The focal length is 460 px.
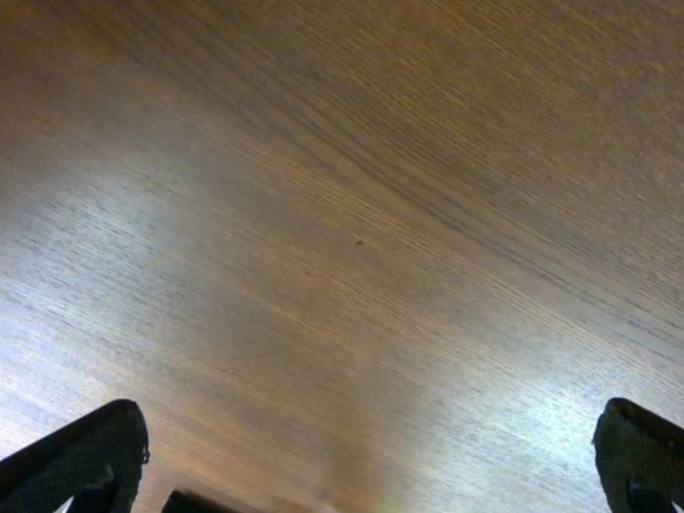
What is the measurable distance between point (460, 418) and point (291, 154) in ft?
0.688

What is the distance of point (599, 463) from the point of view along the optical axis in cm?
9.1

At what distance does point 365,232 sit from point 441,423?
152 millimetres

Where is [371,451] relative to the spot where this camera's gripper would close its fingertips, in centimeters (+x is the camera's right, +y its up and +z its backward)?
(1.6, -11.1, -24.9)

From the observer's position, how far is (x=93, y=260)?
0.311 meters

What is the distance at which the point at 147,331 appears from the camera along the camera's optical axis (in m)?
0.330

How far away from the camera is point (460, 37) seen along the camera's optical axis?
0.711ft

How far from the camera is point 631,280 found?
252mm

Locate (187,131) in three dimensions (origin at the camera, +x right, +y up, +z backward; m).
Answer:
(-0.085, 0.069, -0.262)

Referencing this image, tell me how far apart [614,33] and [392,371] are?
0.747ft

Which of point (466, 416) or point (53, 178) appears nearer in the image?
point (53, 178)

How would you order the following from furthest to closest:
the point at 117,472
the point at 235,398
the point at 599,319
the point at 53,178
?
the point at 235,398 > the point at 53,178 > the point at 599,319 > the point at 117,472

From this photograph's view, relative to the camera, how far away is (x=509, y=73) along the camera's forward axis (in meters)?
0.219

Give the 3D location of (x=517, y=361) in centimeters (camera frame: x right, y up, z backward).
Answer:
(11.3, -6.7, -28.8)

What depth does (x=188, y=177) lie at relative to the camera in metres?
0.274

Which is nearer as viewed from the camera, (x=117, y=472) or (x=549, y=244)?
(x=117, y=472)

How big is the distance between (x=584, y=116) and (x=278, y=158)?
0.161 meters

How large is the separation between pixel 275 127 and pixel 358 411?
0.201 metres

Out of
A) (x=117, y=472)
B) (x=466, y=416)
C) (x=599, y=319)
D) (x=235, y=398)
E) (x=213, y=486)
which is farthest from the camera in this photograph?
(x=213, y=486)

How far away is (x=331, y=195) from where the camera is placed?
0.263 metres

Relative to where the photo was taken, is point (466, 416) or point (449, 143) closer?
point (449, 143)

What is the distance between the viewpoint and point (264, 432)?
35.5 centimetres

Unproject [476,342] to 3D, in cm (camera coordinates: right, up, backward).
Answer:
(8.5, -5.5, -28.7)

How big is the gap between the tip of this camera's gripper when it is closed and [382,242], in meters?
0.181

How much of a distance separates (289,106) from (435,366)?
184 millimetres

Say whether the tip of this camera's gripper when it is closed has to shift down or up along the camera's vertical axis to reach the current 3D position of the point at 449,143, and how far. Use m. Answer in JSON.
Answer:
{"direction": "up", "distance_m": 0.093}

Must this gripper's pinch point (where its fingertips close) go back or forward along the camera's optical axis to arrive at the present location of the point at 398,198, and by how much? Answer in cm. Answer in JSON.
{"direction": "forward", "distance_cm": 16.1}
